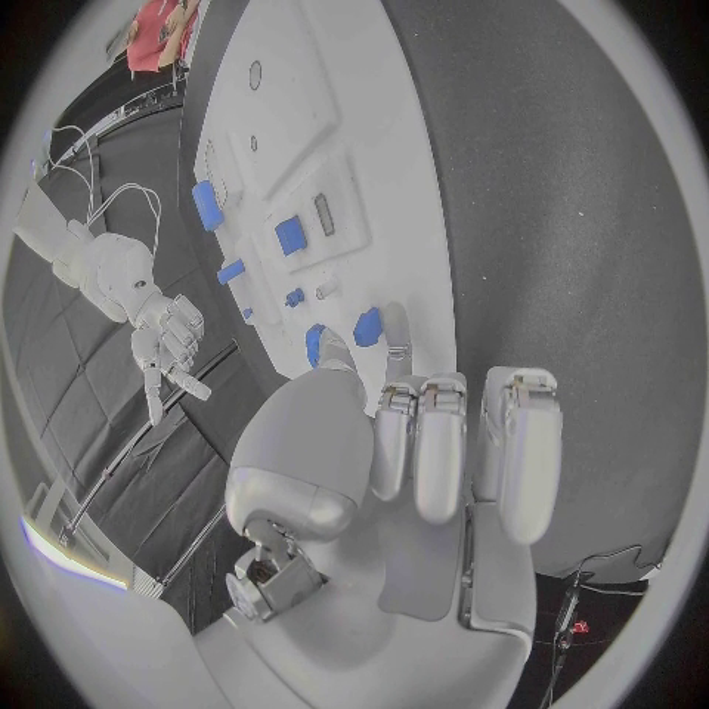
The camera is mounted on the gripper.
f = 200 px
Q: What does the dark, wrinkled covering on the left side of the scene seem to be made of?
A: It seems to be made of black fabric.
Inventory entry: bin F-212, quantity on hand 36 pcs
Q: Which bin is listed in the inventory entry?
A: Bin F-212
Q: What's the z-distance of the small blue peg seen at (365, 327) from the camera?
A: Estimated at 0.141 metres.
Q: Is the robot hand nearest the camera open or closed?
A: It is partly closed, with several fingers curled while the thumb and a finger beside it reach forward with a gap between them.
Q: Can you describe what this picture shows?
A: A pale robotic hand reaches toward small blue pieces on a white molded board, with a second robotic hand off to the left and dark fabric around.
